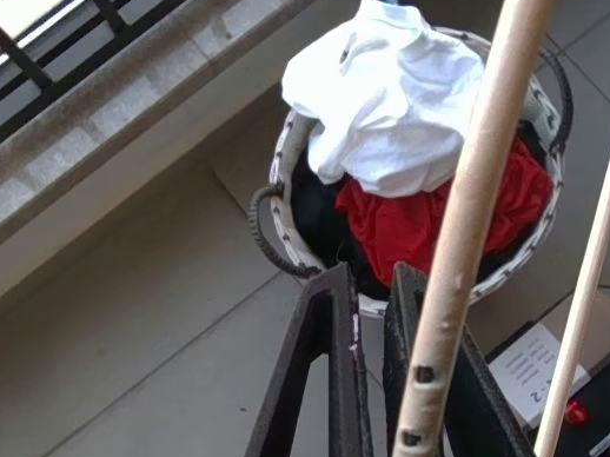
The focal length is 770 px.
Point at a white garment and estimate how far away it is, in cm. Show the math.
Position in the image: (388, 74)
Edge pixels: (355, 176), (402, 6)
Size in the image = √((402 - 355)² + (176 - 6)²) = 176 px
True size ≈ 21.4 cm
Distance = focal length × true size / size in the image = 770 × 21.4 / 176 = 93.6 cm
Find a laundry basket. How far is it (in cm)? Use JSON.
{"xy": [550, 119], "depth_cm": 94.1}
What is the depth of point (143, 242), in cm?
132.4
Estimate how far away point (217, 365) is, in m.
1.29
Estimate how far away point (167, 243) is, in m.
1.32
